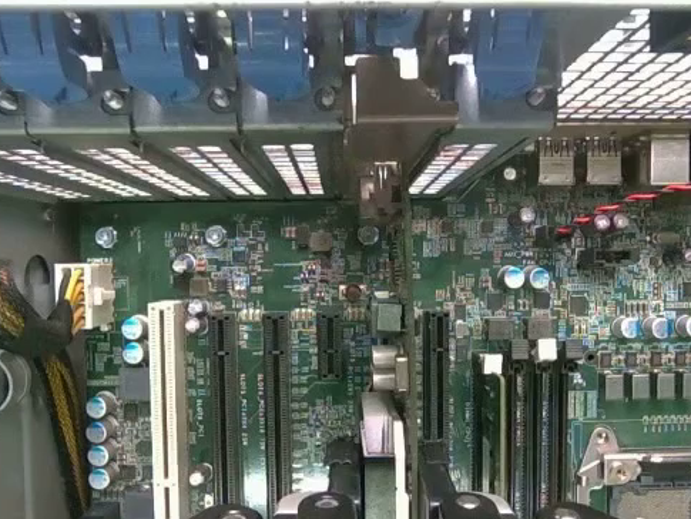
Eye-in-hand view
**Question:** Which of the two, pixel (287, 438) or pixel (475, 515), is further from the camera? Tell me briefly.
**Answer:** Pixel (287, 438) is further away.

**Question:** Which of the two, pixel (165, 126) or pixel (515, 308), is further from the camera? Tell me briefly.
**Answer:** Pixel (515, 308) is further away.

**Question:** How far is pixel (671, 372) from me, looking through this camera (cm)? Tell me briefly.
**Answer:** Its depth is about 21.1 cm.

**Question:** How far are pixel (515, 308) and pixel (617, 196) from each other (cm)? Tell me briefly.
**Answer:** 5.9 cm or so.

